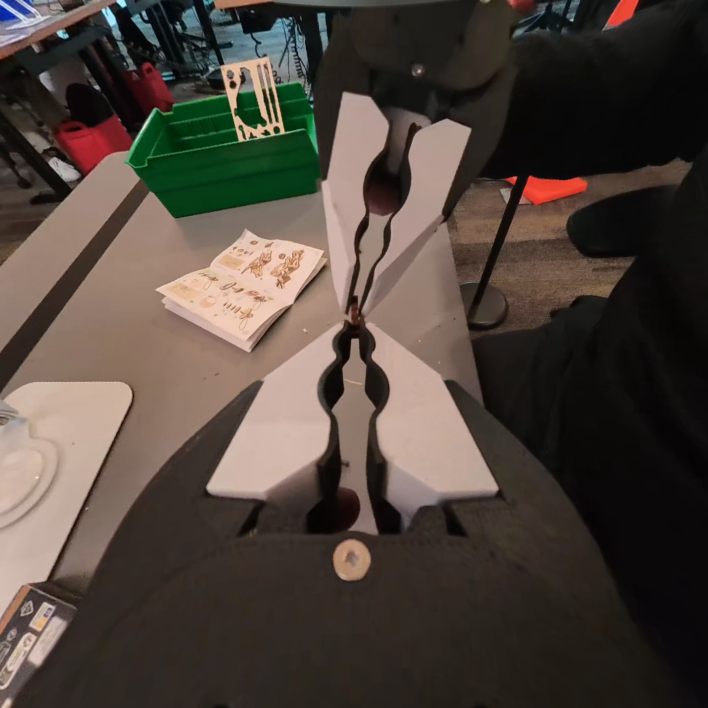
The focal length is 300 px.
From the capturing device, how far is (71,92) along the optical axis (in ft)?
6.581

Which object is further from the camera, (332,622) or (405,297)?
(405,297)

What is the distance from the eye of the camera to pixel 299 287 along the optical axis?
1.304 feet

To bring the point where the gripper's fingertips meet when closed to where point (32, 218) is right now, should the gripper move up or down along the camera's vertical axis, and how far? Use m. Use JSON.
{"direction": "up", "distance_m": 0.886}

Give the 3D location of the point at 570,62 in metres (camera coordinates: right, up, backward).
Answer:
(0.159, 0.214, -0.218)

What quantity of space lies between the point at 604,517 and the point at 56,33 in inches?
128.78

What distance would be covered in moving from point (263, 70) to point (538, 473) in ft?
2.465

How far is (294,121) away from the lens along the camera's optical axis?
592 millimetres

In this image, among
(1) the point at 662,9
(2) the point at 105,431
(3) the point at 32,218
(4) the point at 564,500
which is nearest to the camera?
(4) the point at 564,500

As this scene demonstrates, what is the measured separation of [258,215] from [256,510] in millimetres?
550

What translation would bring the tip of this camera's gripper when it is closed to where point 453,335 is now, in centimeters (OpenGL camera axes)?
(11.6, 0.6, -19.3)

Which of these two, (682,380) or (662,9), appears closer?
(682,380)

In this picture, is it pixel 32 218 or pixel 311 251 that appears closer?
pixel 311 251

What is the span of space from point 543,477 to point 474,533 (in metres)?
0.023

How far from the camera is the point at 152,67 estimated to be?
2.510 meters

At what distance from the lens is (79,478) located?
0.296 meters

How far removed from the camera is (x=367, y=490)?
0.266 m

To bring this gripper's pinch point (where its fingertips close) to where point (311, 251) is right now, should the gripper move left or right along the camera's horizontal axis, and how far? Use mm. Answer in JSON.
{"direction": "left", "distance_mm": 60}

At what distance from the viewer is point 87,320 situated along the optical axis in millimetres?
421

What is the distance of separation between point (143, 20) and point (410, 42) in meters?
4.873

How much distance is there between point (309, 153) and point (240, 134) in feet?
0.665

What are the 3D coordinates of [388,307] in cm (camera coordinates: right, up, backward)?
(4.4, 5.9, -37.7)

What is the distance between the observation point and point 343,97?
0.457 ft

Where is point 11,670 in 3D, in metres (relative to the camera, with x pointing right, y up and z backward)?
(-0.237, -0.219, -0.206)

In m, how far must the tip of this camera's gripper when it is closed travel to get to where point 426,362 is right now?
0.197

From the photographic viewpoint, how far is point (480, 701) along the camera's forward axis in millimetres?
36

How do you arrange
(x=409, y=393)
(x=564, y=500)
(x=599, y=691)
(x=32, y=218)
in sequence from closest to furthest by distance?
(x=599, y=691) < (x=564, y=500) < (x=409, y=393) < (x=32, y=218)
